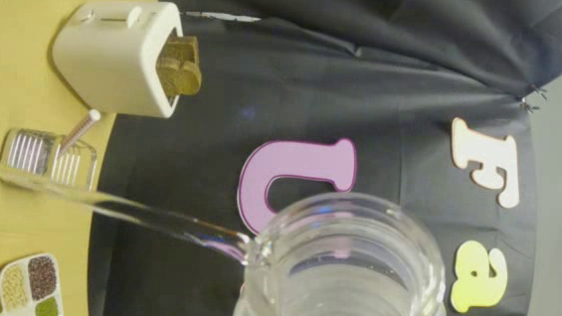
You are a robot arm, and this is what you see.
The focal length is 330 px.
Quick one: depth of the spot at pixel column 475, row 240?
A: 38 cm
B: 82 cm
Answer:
B
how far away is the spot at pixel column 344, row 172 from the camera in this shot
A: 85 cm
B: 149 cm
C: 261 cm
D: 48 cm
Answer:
A
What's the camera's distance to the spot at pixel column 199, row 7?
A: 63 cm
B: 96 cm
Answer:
B
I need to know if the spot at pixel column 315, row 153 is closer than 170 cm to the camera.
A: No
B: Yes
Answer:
B
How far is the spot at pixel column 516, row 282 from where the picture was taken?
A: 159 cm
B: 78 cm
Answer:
B
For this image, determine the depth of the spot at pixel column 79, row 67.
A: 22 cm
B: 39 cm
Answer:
B
